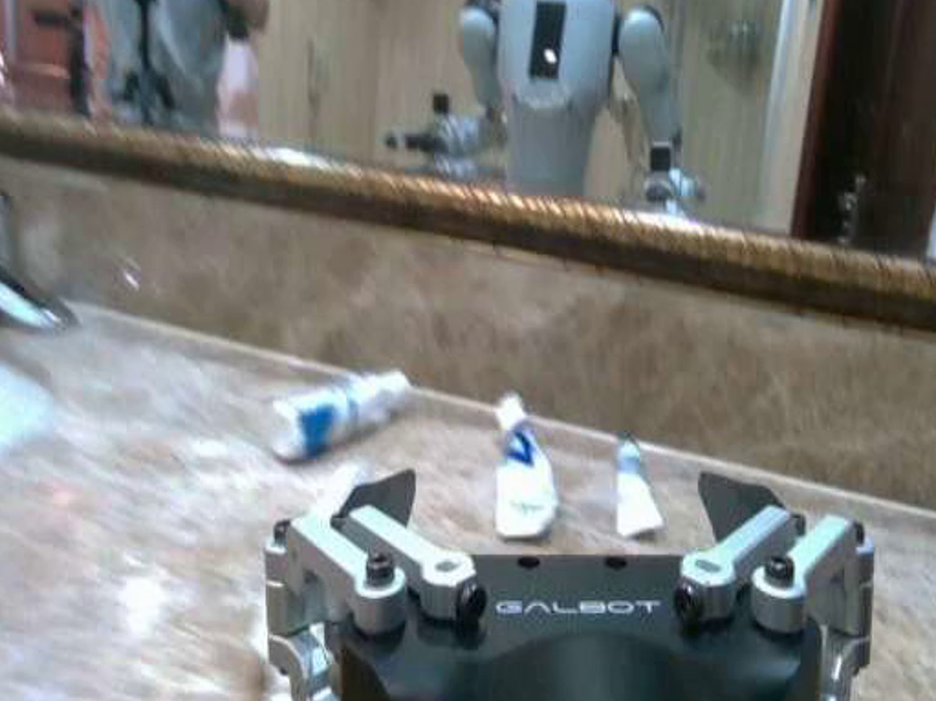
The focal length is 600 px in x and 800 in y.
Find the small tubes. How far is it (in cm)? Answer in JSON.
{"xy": [524, 467], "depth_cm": 52.5}
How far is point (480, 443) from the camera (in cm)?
57.4
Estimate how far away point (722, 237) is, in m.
0.558
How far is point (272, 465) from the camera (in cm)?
49.4
